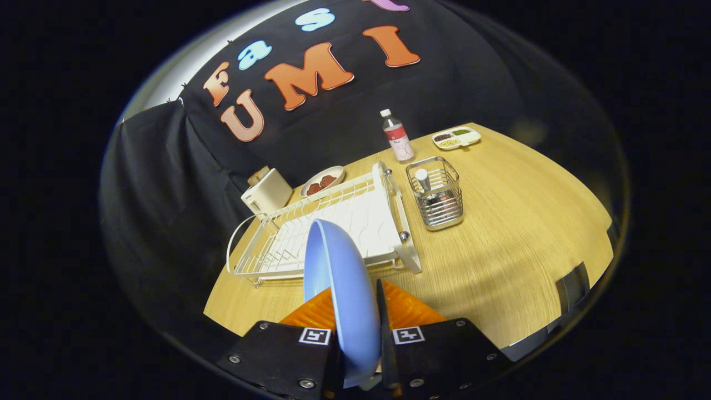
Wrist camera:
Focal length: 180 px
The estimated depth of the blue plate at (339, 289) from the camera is 0.09 m.
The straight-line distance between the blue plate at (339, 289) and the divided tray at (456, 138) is 0.58 m.
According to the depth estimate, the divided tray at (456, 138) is 0.47 m from the camera.
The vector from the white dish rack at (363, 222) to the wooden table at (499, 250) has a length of 0.26 m.
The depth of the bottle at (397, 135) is 0.46 m.
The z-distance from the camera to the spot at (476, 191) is 0.30 m.
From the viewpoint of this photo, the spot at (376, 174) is 0.27 m away.
